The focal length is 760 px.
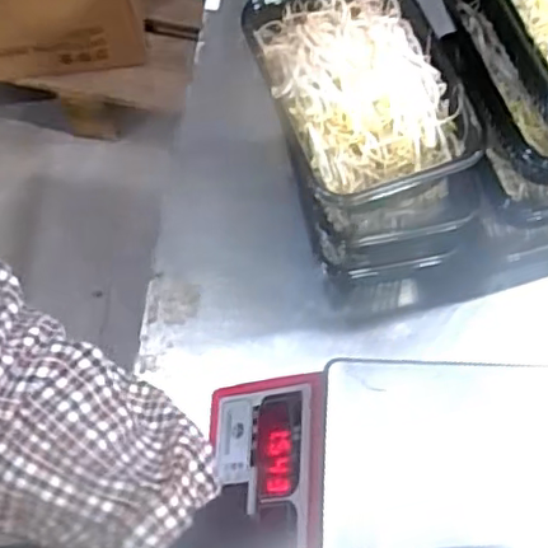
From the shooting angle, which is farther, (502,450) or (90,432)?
(502,450)

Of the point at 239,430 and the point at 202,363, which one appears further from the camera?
the point at 202,363

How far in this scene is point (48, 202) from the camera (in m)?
1.63

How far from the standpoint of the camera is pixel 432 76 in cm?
50.1

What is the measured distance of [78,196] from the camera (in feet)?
5.36

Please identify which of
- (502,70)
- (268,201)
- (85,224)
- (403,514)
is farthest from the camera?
(85,224)

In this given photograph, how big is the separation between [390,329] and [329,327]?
5.2 centimetres

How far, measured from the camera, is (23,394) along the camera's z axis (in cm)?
35.2

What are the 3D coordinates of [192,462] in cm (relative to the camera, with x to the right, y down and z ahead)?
(-3.7, 8.7, 35.5)

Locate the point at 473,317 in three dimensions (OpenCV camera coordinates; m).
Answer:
(0.170, 0.037, 0.633)

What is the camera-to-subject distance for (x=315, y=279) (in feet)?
2.15

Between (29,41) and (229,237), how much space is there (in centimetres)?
100.2

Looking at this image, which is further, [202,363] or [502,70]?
[202,363]

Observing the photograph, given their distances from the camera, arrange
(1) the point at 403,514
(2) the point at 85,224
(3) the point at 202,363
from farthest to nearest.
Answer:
(2) the point at 85,224
(3) the point at 202,363
(1) the point at 403,514

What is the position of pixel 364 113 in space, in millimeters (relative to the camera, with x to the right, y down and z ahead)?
(60, -105, 496)

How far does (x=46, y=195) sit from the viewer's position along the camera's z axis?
1.64m

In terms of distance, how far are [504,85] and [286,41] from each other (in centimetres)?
15.4

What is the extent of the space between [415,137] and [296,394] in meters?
0.20

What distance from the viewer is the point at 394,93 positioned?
0.50 metres

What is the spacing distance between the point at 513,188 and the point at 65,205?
1.22m

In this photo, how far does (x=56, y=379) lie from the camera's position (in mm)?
360

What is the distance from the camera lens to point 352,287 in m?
0.65

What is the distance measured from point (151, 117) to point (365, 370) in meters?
1.23
